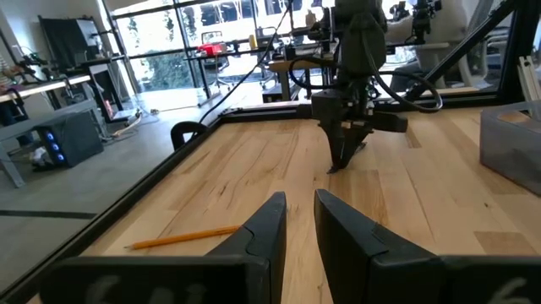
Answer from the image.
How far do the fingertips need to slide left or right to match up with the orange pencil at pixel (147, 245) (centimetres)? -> 18 centimetres left
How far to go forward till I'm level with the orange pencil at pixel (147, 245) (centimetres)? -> 20 centimetres
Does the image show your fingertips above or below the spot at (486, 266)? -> above
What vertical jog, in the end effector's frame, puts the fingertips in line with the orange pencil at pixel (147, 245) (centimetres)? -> 18 centimetres down
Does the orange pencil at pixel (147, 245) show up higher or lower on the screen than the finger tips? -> lower
